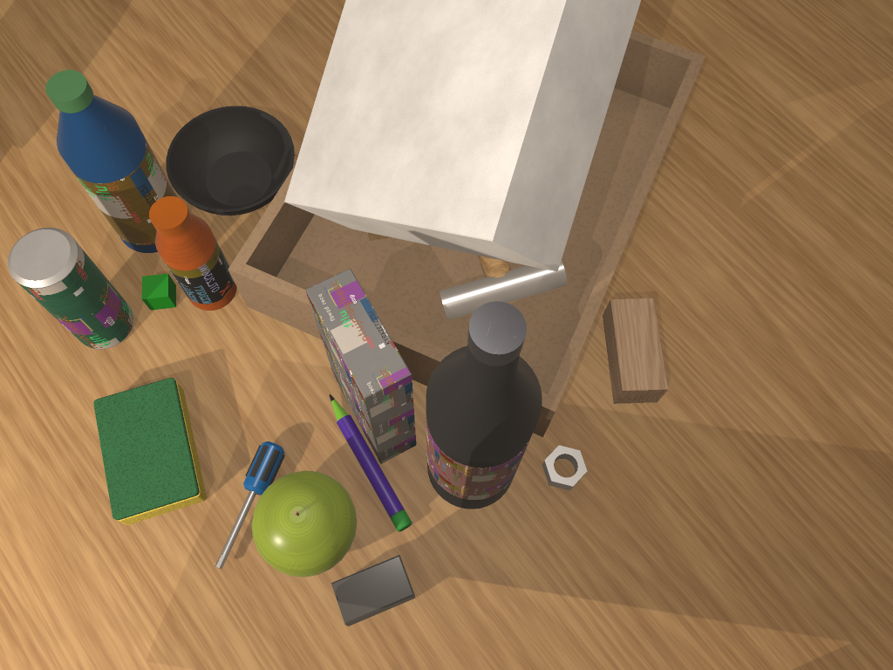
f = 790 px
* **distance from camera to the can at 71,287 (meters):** 0.62
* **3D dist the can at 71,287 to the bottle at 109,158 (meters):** 0.11
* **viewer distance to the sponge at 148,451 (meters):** 0.66
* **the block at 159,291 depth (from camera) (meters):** 0.72
